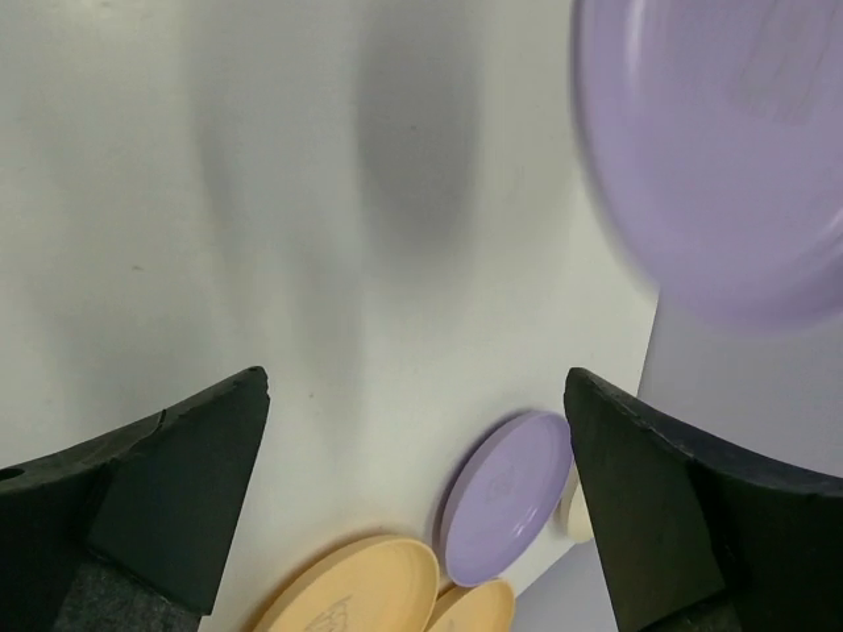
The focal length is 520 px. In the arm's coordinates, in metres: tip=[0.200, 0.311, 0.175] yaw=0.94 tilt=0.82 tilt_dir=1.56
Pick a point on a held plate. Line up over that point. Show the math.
Held plate: pixel (718, 158)
Going straight down, the gripper lands at: (214, 246)
Gap right in the picture: about 0.114 m
Gap up in the picture: about 0.052 m
Picture right, in the arm's axes = (cos(yaw), sin(yaw)) = (cos(0.94), sin(0.94)) = (0.590, 0.808)
Picture up, in the arm's axes = (-sin(yaw), cos(yaw)) = (-0.808, 0.590)
Move = gap right * picture right + gap up * picture up = 0.114 * (0.590, 0.808) + 0.052 * (-0.808, 0.590) = (0.025, 0.123) m
Goal = tip + move = (0.200, 0.311) + (0.025, 0.123) = (0.225, 0.434) m
Length of the move = sqrt(0.025^2 + 0.123^2) = 0.126 m
Lined up before the move (within 0.02 m)? 0.126 >= 0.02, so no
